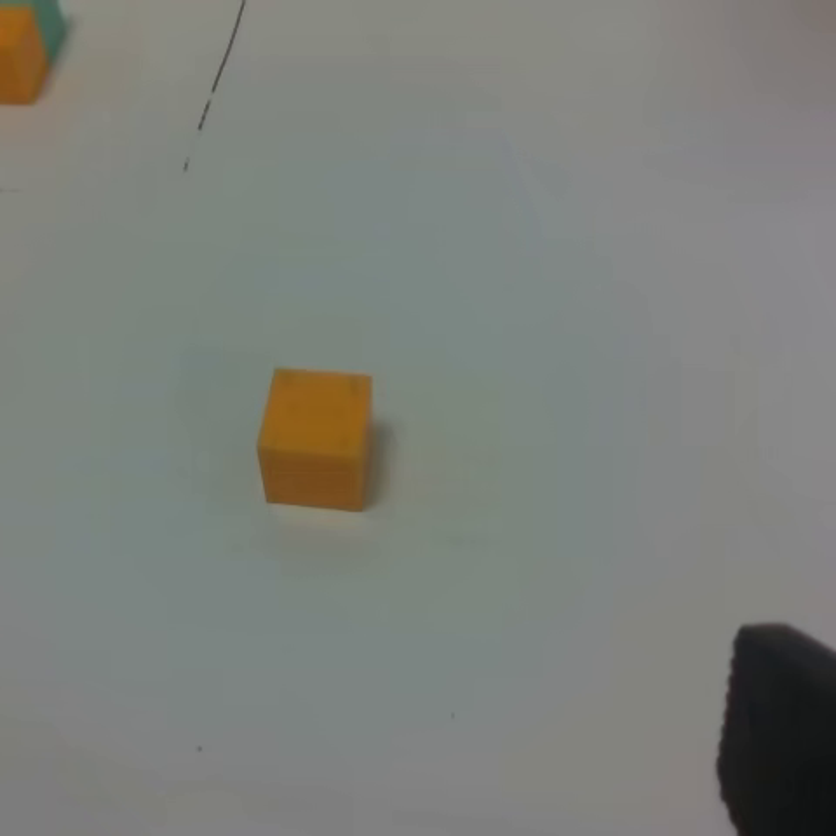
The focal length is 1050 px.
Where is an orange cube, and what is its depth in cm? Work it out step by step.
Position in the image: (316, 436)
Edge pixels: (310, 505), (320, 371)
Span in pixels = sqrt((320 - 310)^2 + (505 - 371)^2) = 134 px
True span ≈ 5.2 cm
Distance from the camera = focal length * true span / span in pixels = 1050 * 5.2 / 134 = 40.7 cm
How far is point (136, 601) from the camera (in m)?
0.395
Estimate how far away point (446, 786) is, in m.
0.342
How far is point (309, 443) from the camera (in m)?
0.388
